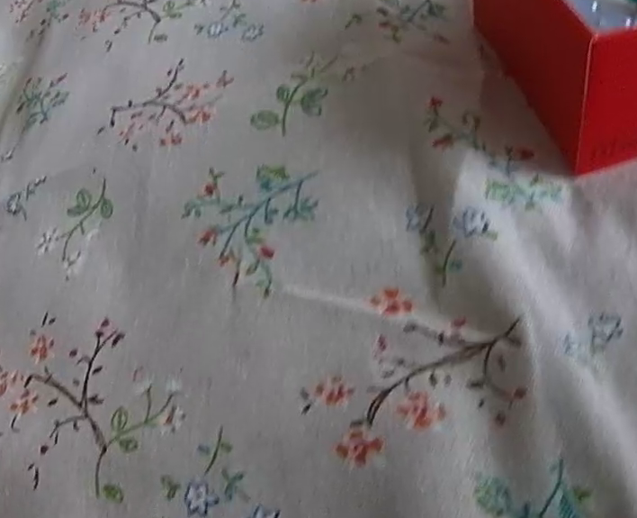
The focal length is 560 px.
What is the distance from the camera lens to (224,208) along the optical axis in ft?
0.711

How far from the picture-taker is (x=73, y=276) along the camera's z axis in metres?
0.223

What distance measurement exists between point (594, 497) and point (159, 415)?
120 mm

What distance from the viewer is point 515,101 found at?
0.219 meters

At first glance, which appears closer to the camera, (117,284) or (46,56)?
(117,284)

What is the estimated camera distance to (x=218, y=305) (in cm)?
19.6

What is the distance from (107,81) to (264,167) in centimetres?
11.0

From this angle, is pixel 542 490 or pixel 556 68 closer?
pixel 542 490

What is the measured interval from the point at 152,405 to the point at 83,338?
4.1cm

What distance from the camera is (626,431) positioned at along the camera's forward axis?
0.489ft

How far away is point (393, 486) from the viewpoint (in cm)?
15.3

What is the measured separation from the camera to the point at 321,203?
20.7cm

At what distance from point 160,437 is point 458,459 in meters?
0.082

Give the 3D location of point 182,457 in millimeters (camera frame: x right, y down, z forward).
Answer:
(-39, 52, 171)

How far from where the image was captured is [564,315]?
0.170m

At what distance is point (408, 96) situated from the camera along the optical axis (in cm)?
22.1

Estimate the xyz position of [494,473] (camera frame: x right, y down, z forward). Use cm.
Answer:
(4.2, 5.2, 15.0)

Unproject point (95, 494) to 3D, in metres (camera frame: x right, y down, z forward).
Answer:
(-0.066, 0.064, 0.172)

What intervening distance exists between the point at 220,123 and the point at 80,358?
3.81 inches

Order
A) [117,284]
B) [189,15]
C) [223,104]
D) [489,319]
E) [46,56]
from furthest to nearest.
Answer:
[46,56], [189,15], [223,104], [117,284], [489,319]

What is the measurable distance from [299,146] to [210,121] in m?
0.042

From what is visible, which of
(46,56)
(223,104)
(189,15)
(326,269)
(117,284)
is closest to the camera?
(326,269)

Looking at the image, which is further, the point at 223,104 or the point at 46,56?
the point at 46,56
